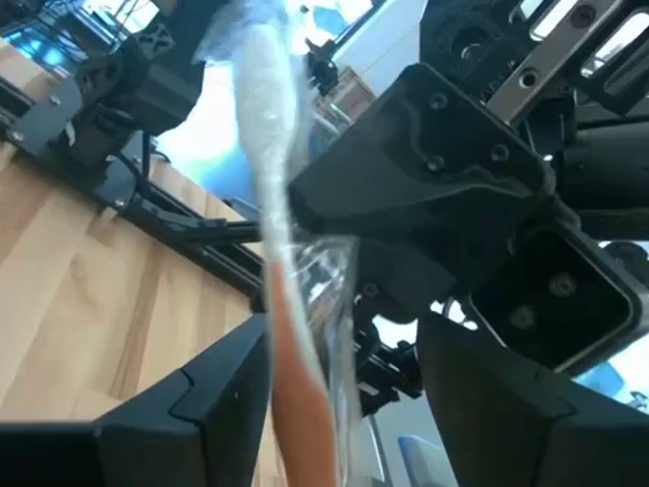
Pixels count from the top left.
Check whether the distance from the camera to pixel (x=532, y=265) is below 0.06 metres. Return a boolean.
false

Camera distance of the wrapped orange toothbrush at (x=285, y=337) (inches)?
3 inches

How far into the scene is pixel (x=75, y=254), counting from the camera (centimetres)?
40 centimetres

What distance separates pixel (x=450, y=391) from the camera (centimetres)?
9 centimetres

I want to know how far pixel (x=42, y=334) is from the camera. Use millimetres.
322 millimetres

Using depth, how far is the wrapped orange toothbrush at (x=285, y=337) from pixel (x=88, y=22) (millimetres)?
2601 millimetres

